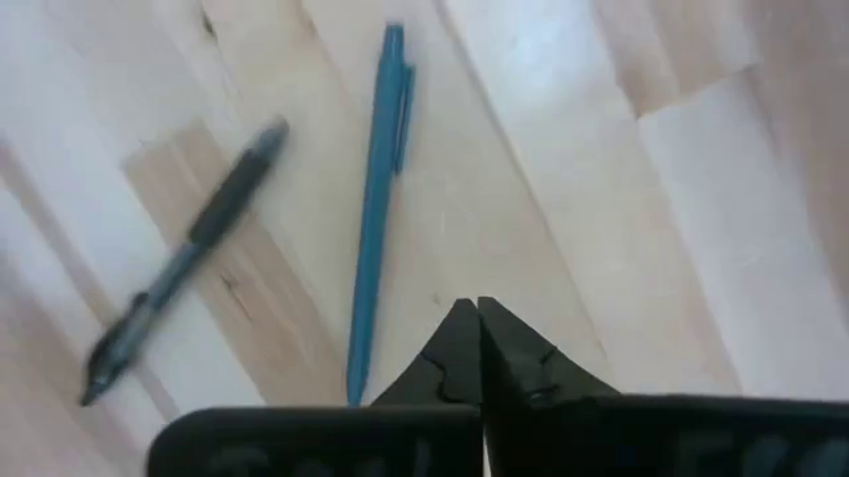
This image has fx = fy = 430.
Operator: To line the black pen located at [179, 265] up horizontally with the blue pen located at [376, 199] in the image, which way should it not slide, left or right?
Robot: Left
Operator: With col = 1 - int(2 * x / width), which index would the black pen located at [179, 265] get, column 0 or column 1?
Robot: Column 1
